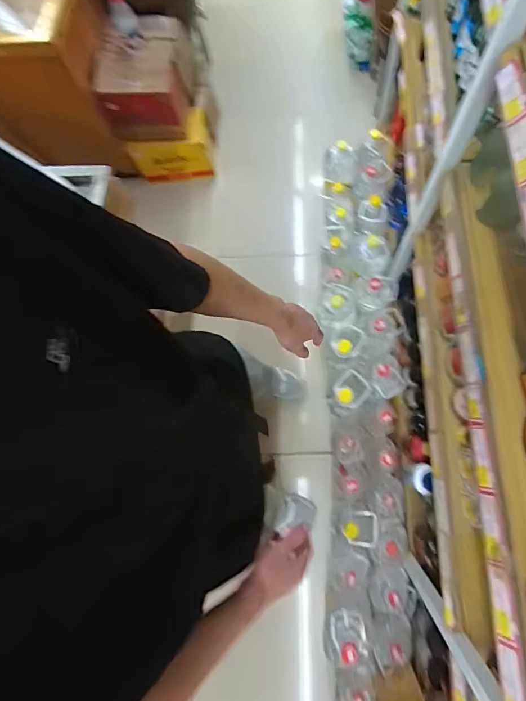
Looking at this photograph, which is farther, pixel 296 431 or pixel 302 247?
pixel 302 247

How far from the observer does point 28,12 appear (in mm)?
1316

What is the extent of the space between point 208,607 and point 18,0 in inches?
72.17

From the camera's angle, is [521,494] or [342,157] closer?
[521,494]

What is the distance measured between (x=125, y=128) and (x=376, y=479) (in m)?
1.558

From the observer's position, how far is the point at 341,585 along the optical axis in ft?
4.687

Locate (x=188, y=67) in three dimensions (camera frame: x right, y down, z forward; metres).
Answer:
(-0.312, -1.215, 1.575)

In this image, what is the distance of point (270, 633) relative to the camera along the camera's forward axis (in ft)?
7.646

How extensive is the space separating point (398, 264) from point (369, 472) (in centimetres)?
67.7

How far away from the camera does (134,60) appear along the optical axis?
139.2 cm

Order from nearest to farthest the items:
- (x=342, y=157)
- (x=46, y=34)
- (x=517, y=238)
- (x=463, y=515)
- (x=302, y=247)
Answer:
(x=517, y=238)
(x=463, y=515)
(x=46, y=34)
(x=342, y=157)
(x=302, y=247)

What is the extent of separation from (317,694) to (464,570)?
5.035ft

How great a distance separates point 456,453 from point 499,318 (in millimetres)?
353

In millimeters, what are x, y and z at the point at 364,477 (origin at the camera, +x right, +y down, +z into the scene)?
(341, 371, 1347)

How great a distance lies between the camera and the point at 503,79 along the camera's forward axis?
0.447 meters

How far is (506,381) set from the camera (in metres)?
0.689

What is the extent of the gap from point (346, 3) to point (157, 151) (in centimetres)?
130.3

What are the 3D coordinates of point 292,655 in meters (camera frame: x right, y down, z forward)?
(0.193, 1.326, 2.209)

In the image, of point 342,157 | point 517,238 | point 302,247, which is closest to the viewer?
point 517,238

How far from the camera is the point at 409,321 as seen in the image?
4.534 feet

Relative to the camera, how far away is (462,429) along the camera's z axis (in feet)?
2.950

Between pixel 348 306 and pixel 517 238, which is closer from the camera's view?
pixel 517 238

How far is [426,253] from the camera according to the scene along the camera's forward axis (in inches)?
38.95
